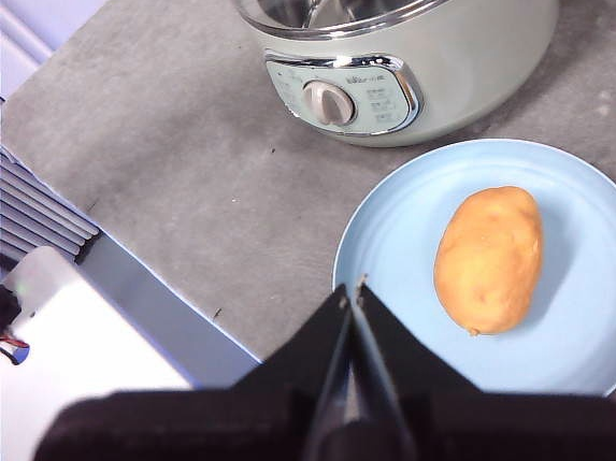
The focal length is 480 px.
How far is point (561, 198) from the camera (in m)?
0.335
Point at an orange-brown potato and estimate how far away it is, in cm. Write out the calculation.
Pixel: (489, 258)
Opposite edges: (489, 187), (489, 334)
Size in pixels = 334 - 187 = 147 px
Physical size ≈ 9.0 cm
Distance = focal length × physical size / size in pixels = 480 × 9.0 / 147 = 29.4 cm
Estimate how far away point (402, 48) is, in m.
0.309
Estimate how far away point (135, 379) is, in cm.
38.7
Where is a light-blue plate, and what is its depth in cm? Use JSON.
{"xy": [602, 204], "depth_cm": 31.6}
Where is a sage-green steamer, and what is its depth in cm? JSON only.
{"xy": [452, 65], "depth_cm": 32.5}
